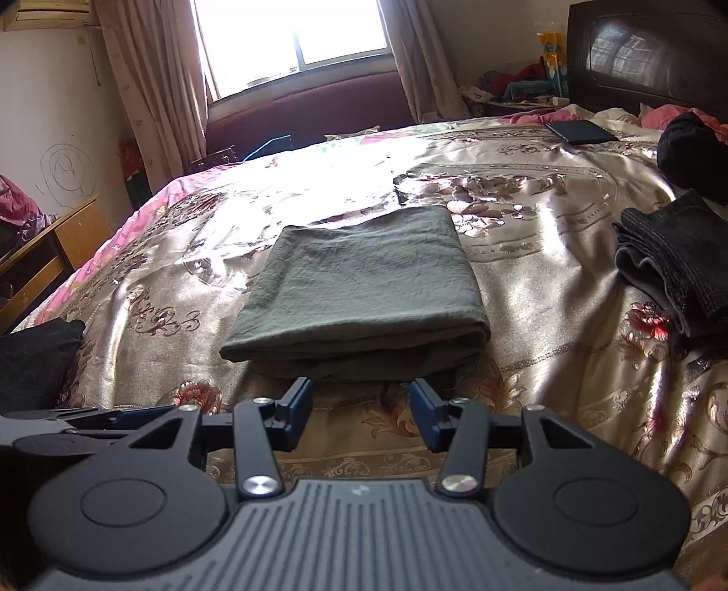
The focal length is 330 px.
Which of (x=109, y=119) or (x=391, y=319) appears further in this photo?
(x=109, y=119)

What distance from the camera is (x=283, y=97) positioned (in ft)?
6.150

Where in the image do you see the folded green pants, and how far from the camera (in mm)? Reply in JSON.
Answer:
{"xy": [364, 282], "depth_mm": 294}

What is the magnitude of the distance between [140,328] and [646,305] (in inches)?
21.04

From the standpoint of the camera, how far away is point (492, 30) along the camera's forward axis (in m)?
1.508

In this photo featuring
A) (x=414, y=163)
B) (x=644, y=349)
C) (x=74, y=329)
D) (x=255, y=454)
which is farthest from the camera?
(x=414, y=163)

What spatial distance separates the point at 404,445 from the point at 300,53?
2.539m

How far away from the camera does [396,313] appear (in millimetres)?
219

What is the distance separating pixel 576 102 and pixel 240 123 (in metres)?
1.960

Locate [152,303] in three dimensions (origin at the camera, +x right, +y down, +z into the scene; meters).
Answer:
(-0.275, -0.004, 0.394)

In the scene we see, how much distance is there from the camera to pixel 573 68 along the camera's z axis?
0.984 m

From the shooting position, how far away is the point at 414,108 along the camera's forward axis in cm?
179.2

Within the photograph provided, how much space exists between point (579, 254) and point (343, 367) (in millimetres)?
253

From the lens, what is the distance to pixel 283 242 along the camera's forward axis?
1.161ft

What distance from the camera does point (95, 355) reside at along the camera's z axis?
321mm

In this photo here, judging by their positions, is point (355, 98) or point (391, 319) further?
point (355, 98)

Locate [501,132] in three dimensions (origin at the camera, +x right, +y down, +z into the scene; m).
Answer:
(0.387, -0.472, 0.780)

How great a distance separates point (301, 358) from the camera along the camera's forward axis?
244 mm
